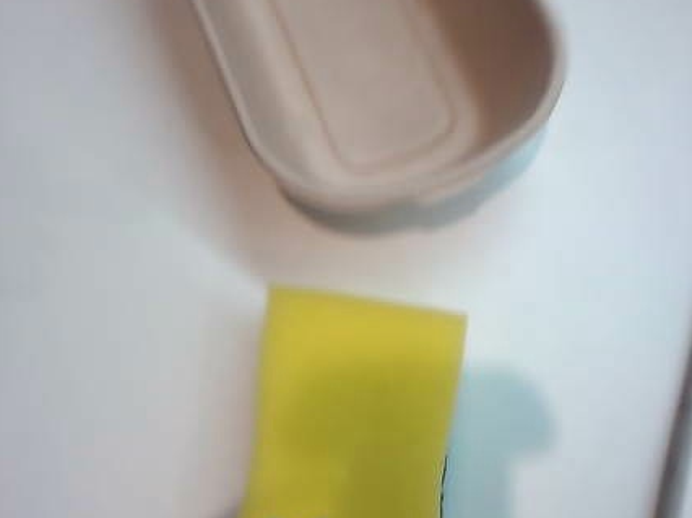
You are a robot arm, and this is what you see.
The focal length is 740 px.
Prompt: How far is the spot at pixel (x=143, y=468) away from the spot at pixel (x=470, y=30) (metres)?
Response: 0.205

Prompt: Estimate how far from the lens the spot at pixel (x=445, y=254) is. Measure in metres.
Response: 0.287

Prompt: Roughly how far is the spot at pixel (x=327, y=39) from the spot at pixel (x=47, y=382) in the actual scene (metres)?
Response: 0.175

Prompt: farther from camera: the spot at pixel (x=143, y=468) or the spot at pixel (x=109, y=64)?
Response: spot at pixel (x=109, y=64)

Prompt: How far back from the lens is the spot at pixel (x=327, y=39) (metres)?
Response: 0.307

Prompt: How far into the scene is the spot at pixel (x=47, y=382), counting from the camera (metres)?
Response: 0.284

